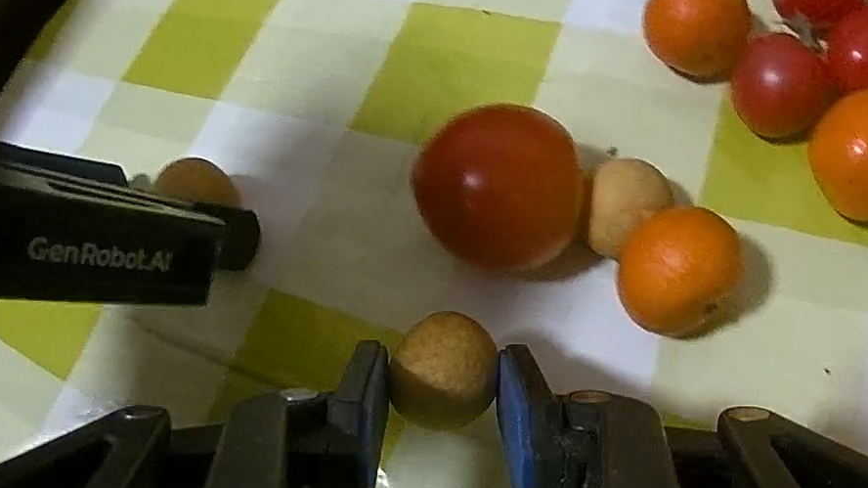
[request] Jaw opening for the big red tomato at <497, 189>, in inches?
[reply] approx. 1.6 inches
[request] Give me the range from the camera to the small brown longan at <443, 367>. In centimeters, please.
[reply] approx. 13.5 centimeters
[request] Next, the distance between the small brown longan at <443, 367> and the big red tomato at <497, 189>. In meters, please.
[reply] approx. 0.051 meters
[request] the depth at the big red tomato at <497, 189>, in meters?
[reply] approx. 0.171 meters
